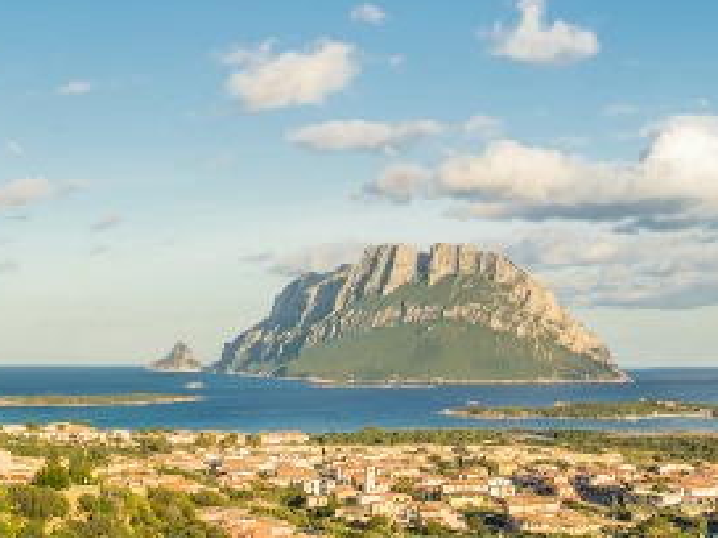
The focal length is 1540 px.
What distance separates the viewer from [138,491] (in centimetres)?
5617

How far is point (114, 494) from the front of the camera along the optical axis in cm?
5337

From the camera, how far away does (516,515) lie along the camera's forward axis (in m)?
72.8

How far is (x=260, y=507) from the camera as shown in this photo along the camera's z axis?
63.4 m

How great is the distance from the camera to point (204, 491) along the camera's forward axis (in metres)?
64.6

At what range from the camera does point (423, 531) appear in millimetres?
66008

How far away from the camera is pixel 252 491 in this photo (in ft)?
243

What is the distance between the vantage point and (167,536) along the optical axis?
47172 millimetres
